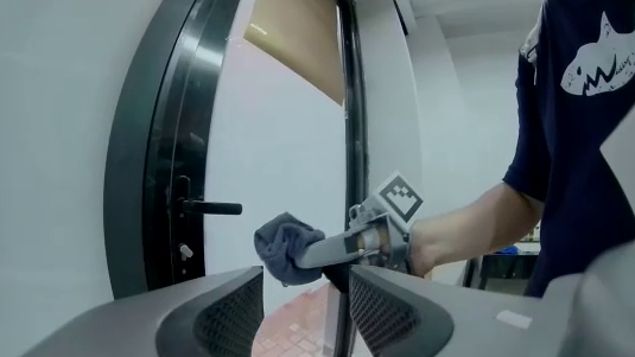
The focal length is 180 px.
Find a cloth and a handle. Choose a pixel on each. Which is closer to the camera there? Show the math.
Cloth: pixel (284, 242), depth ≈ 20.6 cm
Handle: pixel (207, 205), depth ≈ 31.3 cm
Compare the depths: 20.6 < 31.3
Closer to the camera: cloth
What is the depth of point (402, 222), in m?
0.20
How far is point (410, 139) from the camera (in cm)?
80.5
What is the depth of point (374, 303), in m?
0.07
